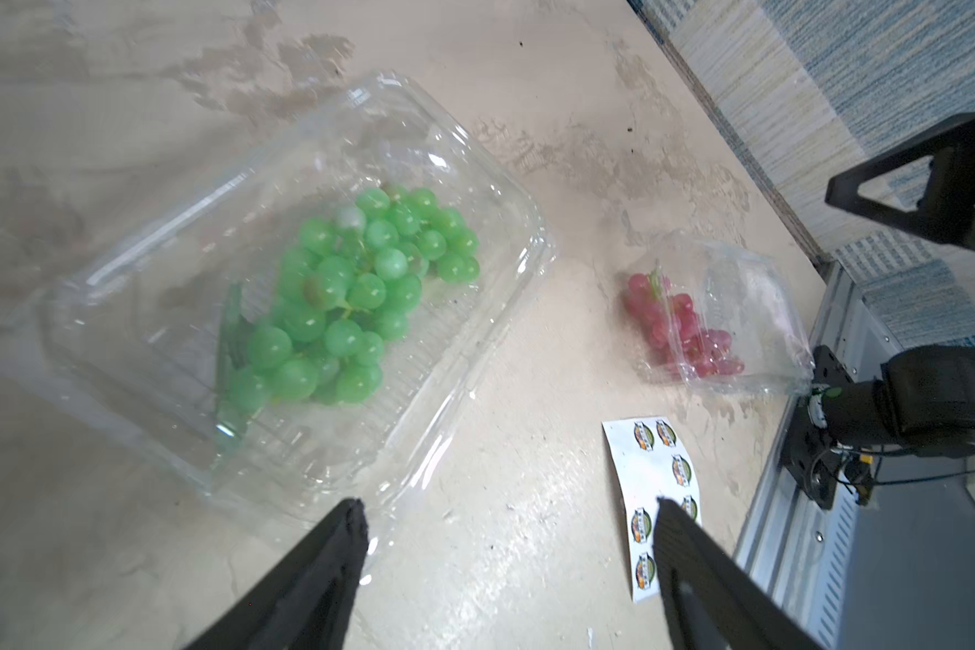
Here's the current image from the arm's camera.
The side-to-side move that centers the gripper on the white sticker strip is 11.4 cm to the right.
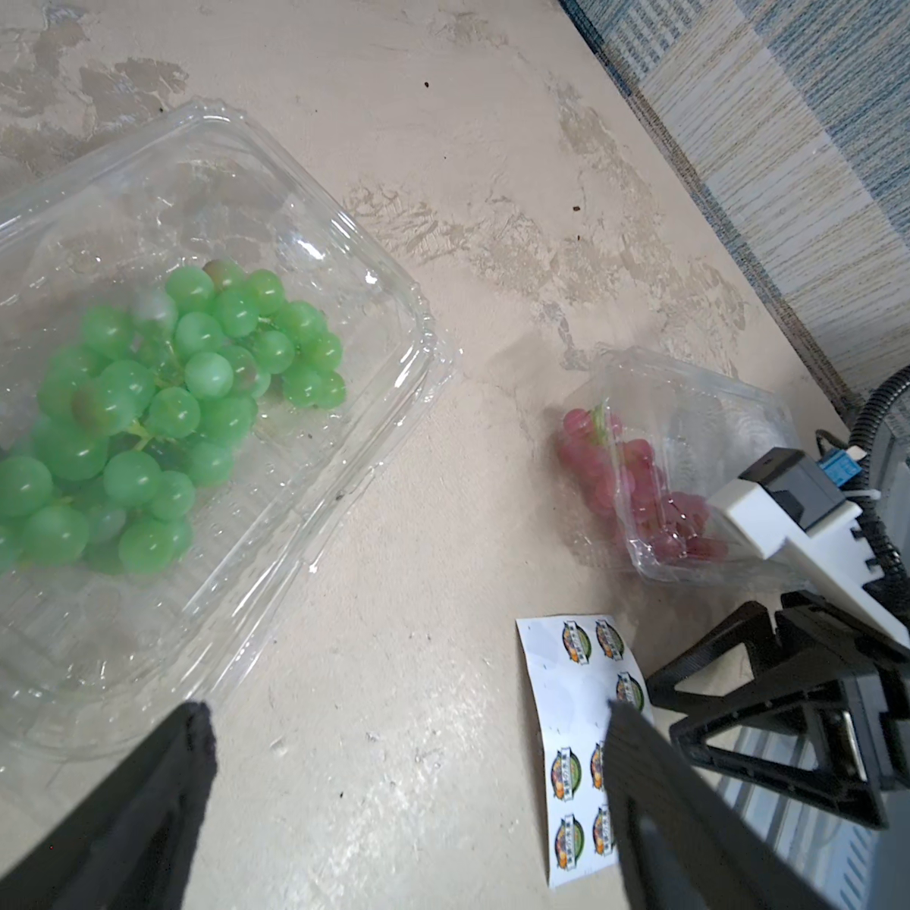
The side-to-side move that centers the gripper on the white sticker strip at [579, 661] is 9.5 cm to the right.
